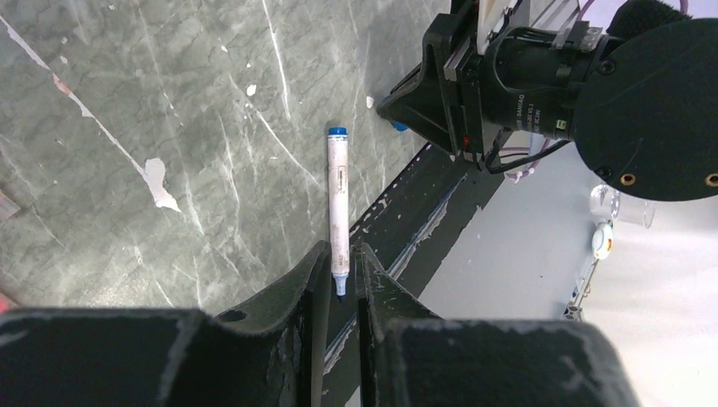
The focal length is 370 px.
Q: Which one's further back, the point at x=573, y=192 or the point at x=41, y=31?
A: point at x=573, y=192
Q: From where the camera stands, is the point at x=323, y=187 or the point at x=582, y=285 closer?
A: point at x=323, y=187
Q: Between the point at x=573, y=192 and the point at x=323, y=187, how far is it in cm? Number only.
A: 56.1
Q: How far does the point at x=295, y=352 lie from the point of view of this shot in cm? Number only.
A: 7.0
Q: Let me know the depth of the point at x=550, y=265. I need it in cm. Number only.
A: 62.2
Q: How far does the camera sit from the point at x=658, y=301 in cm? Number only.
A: 122.1
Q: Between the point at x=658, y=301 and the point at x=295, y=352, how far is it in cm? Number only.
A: 157.0
